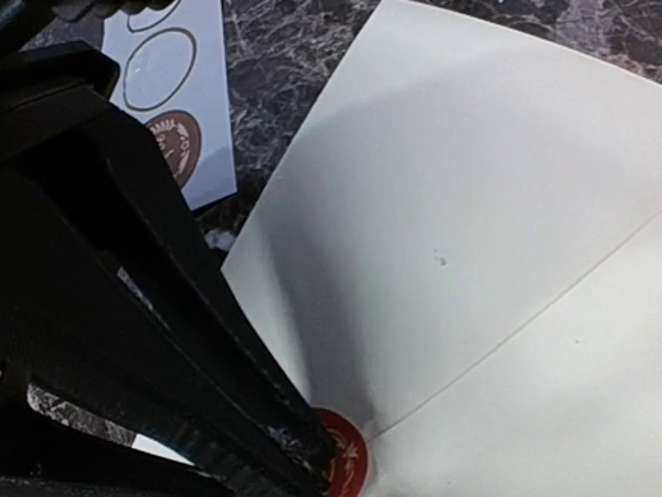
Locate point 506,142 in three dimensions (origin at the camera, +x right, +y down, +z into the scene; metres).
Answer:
(0.035, -0.022, 0.099)

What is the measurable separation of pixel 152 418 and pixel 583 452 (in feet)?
0.233

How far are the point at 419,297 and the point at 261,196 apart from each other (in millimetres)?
50

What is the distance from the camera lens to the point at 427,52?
11.4 centimetres

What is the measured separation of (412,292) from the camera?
102 millimetres

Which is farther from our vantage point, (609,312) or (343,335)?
(343,335)

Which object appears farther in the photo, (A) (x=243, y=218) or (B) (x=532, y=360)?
(A) (x=243, y=218)

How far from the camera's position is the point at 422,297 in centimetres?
10.1

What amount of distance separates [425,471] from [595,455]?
0.032 meters

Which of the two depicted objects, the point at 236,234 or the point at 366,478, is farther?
the point at 236,234

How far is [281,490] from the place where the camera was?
0.268 ft

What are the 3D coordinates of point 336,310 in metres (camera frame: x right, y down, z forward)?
(0.001, 0.013, 0.110)

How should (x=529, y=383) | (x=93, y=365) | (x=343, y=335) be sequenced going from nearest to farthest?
(x=93, y=365)
(x=529, y=383)
(x=343, y=335)

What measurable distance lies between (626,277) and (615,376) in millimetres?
18

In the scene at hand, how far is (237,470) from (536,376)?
54 millimetres

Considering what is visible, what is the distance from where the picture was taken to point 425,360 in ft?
0.319

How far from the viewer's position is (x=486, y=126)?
10.2 cm

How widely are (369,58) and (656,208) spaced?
0.247ft

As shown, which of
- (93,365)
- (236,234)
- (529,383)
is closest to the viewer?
(93,365)

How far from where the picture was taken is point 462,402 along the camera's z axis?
91 millimetres

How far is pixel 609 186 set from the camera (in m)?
0.086

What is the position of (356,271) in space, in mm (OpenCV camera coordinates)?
(5, 5, 110)

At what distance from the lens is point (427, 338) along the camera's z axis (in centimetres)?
9.8
